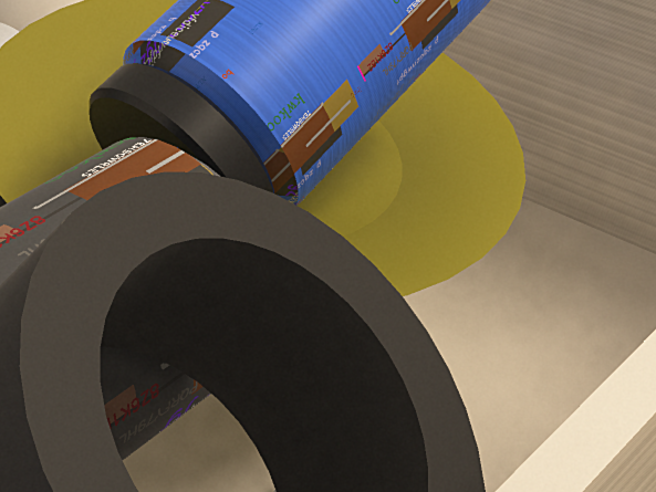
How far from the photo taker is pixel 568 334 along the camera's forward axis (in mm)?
535

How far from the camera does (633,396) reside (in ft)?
0.859

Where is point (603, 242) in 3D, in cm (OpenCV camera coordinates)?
(11.2, -0.1, 58.1)

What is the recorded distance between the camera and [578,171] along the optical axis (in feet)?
1.905

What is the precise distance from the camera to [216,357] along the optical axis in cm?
32.0

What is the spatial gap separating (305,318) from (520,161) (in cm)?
19.8

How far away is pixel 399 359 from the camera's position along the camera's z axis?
300 millimetres

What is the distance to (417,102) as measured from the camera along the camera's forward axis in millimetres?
512

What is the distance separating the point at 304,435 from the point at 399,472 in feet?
0.101

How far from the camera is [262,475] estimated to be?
47.6 cm

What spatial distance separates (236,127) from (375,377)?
0.382 feet

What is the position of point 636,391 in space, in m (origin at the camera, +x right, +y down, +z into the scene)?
(0.057, 0.027, 0.263)

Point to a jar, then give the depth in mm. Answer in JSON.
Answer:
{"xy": [304, 33], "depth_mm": 403}

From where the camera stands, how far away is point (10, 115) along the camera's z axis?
463 mm
